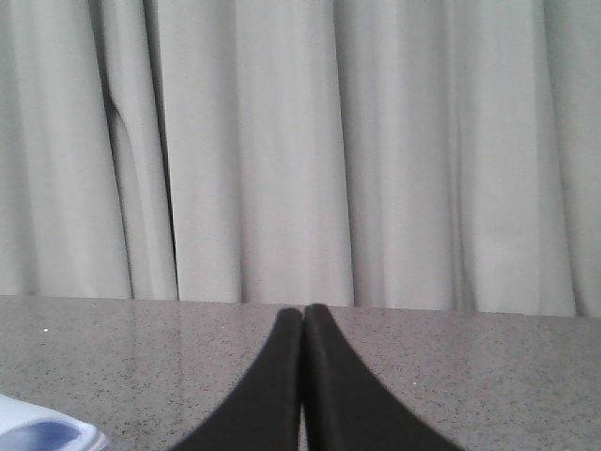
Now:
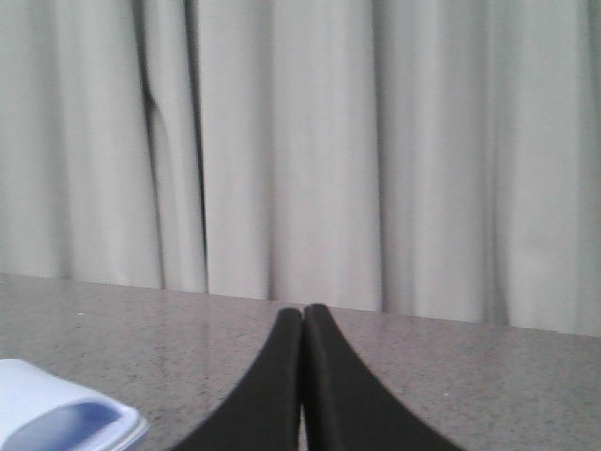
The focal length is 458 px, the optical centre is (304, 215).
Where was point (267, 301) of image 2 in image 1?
[238, 304]
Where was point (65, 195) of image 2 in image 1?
[24, 210]
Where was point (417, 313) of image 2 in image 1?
[387, 305]
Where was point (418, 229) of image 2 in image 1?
[383, 223]
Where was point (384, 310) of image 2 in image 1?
[355, 305]
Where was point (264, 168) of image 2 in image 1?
[227, 170]
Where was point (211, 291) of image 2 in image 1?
[182, 298]
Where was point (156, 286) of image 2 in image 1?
[125, 296]
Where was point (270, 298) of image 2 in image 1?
[243, 300]
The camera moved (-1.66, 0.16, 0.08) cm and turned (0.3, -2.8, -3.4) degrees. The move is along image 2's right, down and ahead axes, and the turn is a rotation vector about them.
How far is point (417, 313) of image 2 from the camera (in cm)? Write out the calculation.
In image 1: (387, 305)
Lens distortion: small
Without the rotation = (387, 305) rotated by (-0.3, 2.8, 3.4) degrees = (405, 314)
Shift in x = 405 - 417 = -12 px
Pixels from centre = 405 - 304 = 101 px
Depth = (focal length * move right - pixels from centre * move ahead) / shift = (458 * (-1.66) - 101 * 0.08) / (-12) = (-760.28 - 8.08) / (-12) = -768.36 / (-12) = 64.0 cm
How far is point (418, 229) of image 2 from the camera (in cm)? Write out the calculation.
In image 1: (383, 223)
Lens distortion: small
Without the rotation = (383, 223) rotated by (-0.3, 2.8, 3.4) degrees = (406, 231)
Shift in x = 406 - 418 = -12 px
Pixels from centre = 406 - 304 = 102 px
Depth = (focal length * move right - pixels from centre * move ahead) / shift = (458 * (-1.66) - 102 * 0.08) / (-12) = (-760.28 - 8.16) / (-12) = -768.44 / (-12) = 64.0 cm
